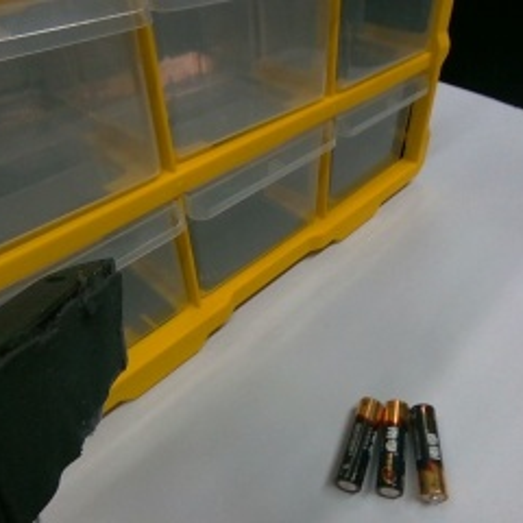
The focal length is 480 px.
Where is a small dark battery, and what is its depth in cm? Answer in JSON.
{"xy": [354, 463], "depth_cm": 23.7}
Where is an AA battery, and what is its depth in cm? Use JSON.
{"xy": [393, 423], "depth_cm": 25.2}
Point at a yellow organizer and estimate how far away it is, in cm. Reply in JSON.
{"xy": [181, 136], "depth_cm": 22.5}
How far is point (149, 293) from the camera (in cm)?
25.7
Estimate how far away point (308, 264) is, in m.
0.360
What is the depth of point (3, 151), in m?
0.166
